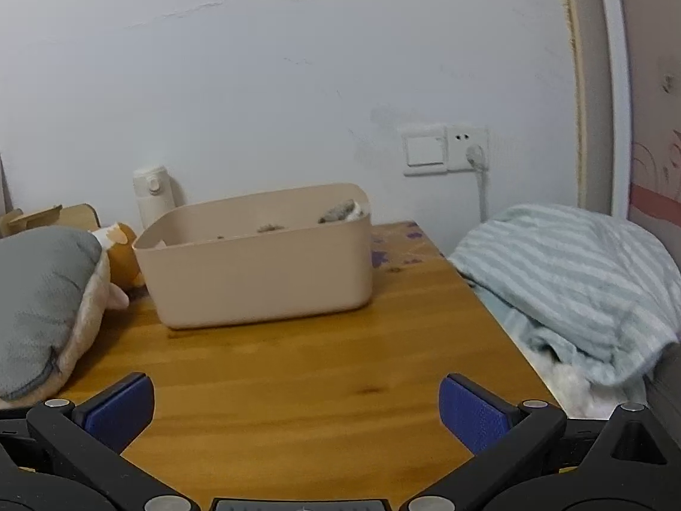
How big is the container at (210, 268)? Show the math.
True size ≈ 27.1 cm
Edge pixels: (142, 271), (370, 243)
Size in pixels = √((370 − 142)² + (271 − 243)²) = 230 px
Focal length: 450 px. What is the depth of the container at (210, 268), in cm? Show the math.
Depth = focal length × true size ÷ size in pixels = 450 × 27.1 ÷ 230 = 53.0 cm
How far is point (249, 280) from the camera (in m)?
0.509
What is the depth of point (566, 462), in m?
0.080
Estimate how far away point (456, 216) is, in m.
0.828
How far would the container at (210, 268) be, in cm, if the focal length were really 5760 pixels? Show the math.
Depth = focal length × true size ÷ size in pixels = 5760 × 27.1 ÷ 230 = 678.7 cm
